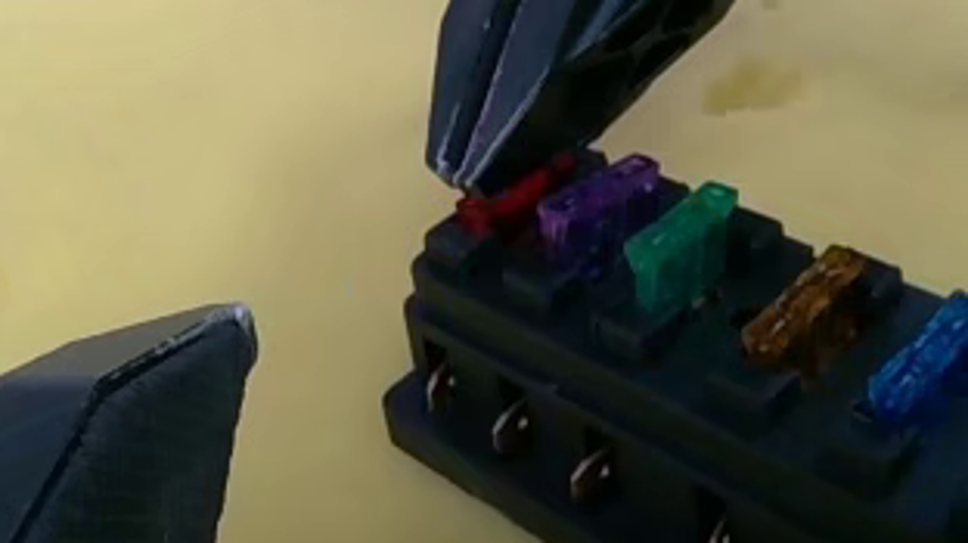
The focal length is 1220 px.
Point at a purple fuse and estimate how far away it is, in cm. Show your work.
Pixel: (609, 203)
Opposite edges: (547, 249), (656, 195)
Size in the image = √((656 - 547)² + (249 - 195)²) = 122 px
Real size ≈ 1.7 cm
Depth = focal length × real size / size in the image = 1220 × 1.7 / 122 = 17.0 cm
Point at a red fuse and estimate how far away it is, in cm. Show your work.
Pixel: (501, 215)
Opposite edges: (467, 225), (567, 182)
Size in the image = √((567 - 467)² + (225 - 182)²) = 109 px
Real size ≈ 1.5 cm
Depth = focal length × real size / size in the image = 1220 × 1.5 / 109 = 16.8 cm
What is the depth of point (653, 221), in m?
0.162
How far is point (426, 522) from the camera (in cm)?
17.2
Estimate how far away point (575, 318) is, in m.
0.155
